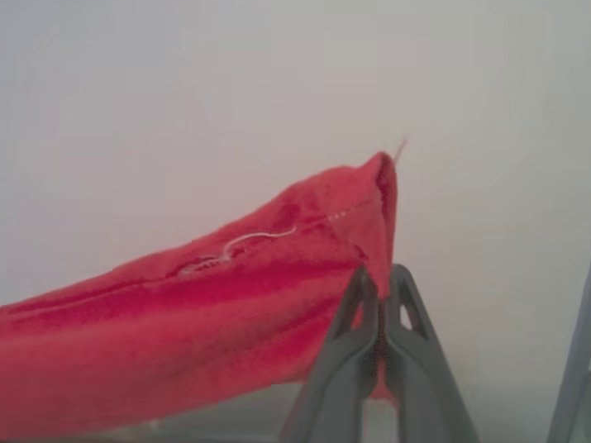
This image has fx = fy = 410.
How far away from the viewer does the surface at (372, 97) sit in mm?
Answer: 258
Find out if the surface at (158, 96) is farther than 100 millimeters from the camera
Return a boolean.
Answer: True
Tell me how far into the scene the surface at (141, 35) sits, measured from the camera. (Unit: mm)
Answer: 267
